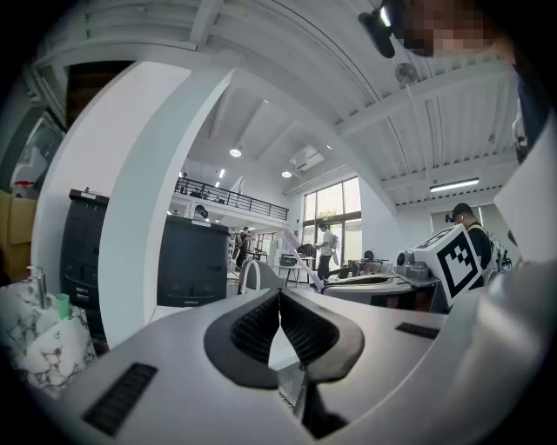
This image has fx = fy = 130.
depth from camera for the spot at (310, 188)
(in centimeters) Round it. The camera is 677 cm from the spot at (310, 188).
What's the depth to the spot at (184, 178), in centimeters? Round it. Looks like 490 cm.
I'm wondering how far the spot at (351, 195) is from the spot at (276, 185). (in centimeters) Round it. Roughly 391 cm in a straight line.
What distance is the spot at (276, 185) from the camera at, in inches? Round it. 282 in.
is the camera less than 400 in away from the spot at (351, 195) yes
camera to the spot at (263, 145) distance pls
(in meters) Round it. Roughly 5.20 m from the viewpoint.
